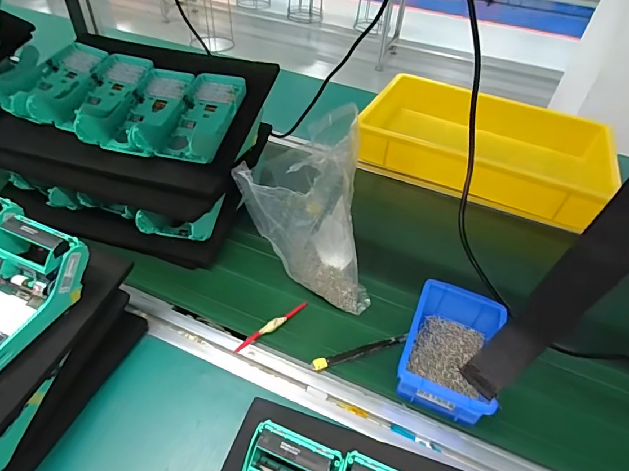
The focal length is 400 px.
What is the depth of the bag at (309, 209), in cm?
49.8
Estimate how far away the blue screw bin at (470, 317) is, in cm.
46.6
